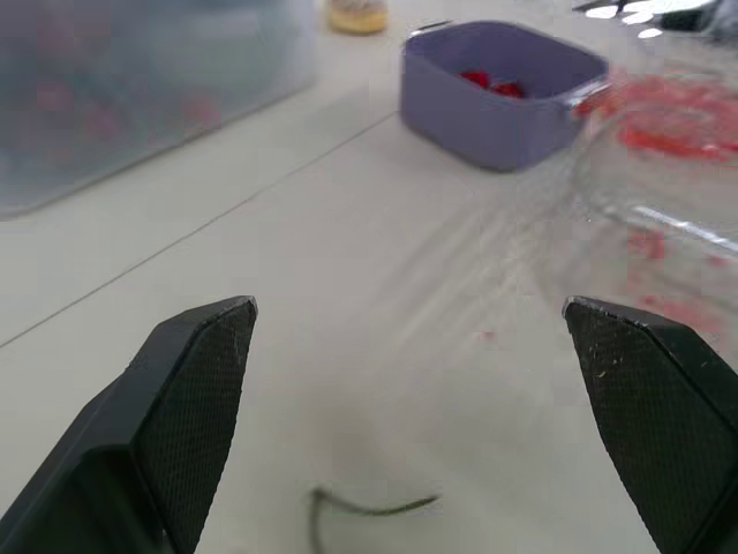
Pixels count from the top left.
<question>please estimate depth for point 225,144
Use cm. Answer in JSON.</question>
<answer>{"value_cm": 36.3}</answer>
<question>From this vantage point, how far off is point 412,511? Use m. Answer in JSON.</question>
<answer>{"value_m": 0.171}</answer>
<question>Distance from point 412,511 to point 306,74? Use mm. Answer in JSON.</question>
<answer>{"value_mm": 415}</answer>
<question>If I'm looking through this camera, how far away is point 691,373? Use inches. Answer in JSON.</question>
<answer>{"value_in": 2.5}</answer>
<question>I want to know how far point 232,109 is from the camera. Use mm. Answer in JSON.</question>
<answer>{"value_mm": 397}</answer>
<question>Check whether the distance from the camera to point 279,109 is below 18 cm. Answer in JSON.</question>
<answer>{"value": false}</answer>
